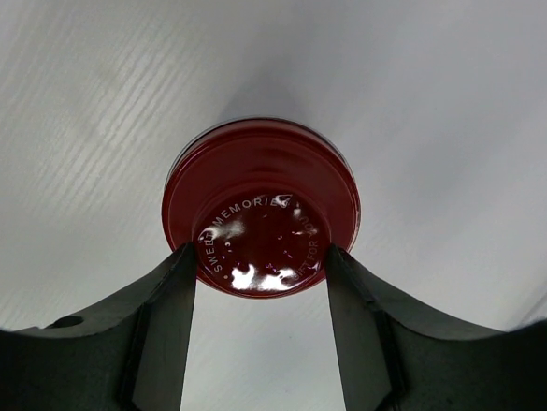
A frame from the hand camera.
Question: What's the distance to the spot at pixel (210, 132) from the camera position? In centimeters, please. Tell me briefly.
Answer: Somewhere near 14.4 cm.

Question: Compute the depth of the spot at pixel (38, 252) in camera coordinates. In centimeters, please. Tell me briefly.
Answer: It's about 21.8 cm away.

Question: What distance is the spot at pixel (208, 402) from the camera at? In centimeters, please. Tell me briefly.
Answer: Its depth is about 28.1 cm.

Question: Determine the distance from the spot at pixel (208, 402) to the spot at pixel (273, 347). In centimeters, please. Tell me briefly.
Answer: Close to 7.2 cm.

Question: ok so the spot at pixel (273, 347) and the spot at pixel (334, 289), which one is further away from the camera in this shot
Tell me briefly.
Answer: The farther one is the spot at pixel (273, 347).

